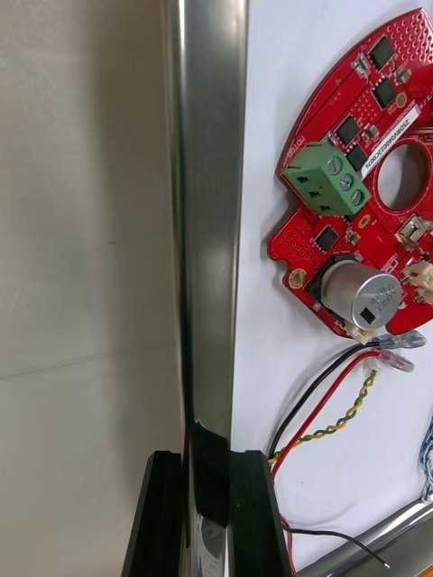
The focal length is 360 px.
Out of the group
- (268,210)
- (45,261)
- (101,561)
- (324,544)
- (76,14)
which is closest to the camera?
(76,14)

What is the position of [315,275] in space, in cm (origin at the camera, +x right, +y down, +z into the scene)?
(4.4, -0.5, 14.6)

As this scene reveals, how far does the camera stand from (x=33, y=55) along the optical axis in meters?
0.088

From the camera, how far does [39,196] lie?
0.102 meters

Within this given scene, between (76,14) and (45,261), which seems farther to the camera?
(45,261)

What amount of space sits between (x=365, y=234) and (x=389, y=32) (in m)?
0.069

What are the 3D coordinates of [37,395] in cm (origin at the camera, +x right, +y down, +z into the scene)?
(-6.3, 4.0, 13.1)

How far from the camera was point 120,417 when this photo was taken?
5.80 inches

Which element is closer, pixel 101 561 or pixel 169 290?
pixel 169 290

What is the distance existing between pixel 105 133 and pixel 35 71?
2.2 cm

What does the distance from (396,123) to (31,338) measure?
0.150m

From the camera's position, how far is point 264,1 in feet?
0.333

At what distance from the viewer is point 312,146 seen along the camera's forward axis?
0.393ft

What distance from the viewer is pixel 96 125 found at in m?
0.099

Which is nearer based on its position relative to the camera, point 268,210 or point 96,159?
point 96,159

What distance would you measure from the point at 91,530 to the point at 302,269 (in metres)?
0.161

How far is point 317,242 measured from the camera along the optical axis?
13.9 centimetres

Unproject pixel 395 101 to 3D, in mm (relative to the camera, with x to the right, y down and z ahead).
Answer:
(66, -66, 124)

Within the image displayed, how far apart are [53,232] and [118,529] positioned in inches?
6.16

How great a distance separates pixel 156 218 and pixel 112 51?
46mm

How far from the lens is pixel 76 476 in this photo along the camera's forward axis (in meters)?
0.154

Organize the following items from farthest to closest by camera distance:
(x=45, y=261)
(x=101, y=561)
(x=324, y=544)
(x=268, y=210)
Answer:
(x=324, y=544)
(x=101, y=561)
(x=268, y=210)
(x=45, y=261)

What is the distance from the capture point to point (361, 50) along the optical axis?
11.4 centimetres
